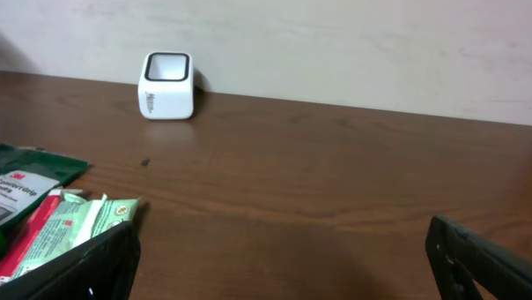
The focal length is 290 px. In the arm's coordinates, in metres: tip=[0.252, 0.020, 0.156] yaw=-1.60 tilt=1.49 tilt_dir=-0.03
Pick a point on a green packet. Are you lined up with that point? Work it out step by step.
Green packet: pixel (83, 217)
Spot straight below the gripper: below the picture
Gap right in the picture ≈ -0.177 m
Gap up in the picture ≈ 0.132 m
Picture right, in the arm's axes = (cos(yaw), sin(yaw)) = (cos(-1.60), sin(-1.60)) = (-0.029, -1.000)
Picture up, in the arm's axes = (-sin(yaw), cos(yaw)) = (1.000, -0.029)
Move = gap right · picture right + gap up · picture up = -0.177 · (-0.029, -1.000) + 0.132 · (1.000, -0.029) = (0.137, 0.173) m
Target = tip + move = (0.252, 0.020) + (0.137, 0.173) = (0.389, 0.193) m
Length of the move = √(0.137² + 0.173²) = 0.221 m
Lined up (within 0.02 m)? 0.221 ≥ 0.02, so no
